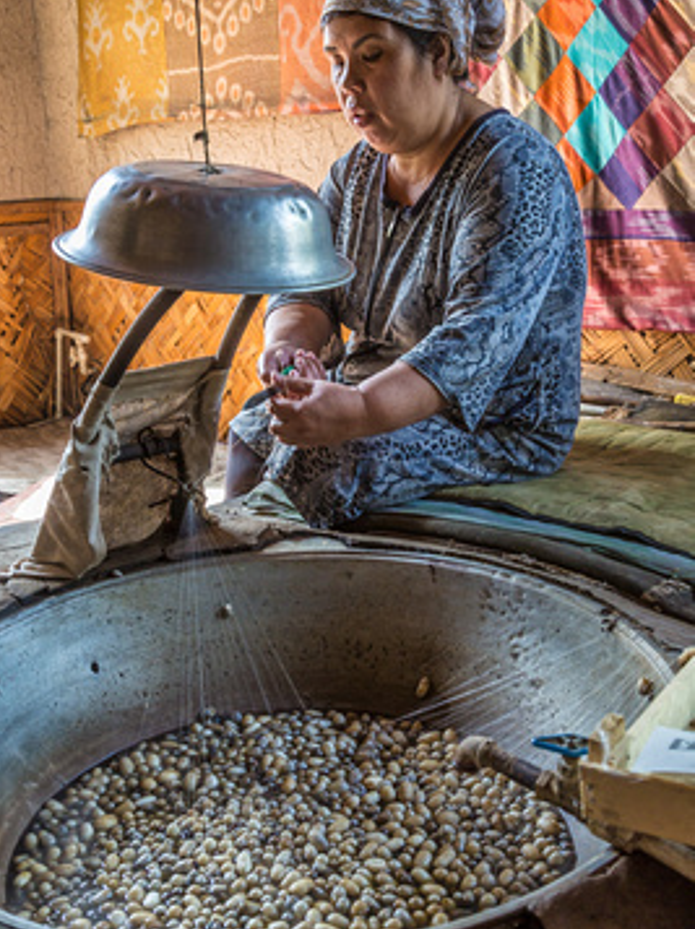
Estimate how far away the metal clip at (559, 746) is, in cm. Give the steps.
Opposite edges: (532, 745), (588, 745)
Actual span: about 6.5 cm
Span in the image = 588 - 532 = 56 px
Focal length: about 1080 px
Depth = focal length * actual span / span in the image = 1080 * 6.5 / 56 = 125.4 cm
